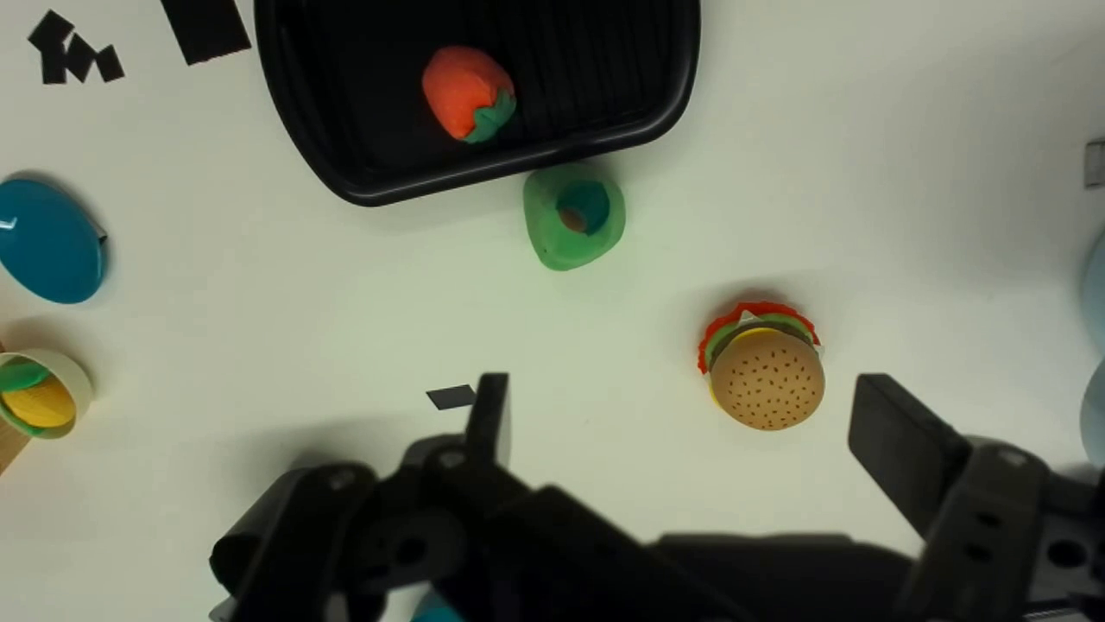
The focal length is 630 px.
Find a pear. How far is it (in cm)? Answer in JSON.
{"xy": [557, 238], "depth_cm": 35.1}
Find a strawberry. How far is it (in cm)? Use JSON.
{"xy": [462, 86], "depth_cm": 34.7}
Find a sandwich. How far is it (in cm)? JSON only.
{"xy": [767, 377], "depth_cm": 36.9}
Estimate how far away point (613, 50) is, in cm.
37.2
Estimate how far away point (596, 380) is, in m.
0.468
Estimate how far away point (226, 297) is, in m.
0.485
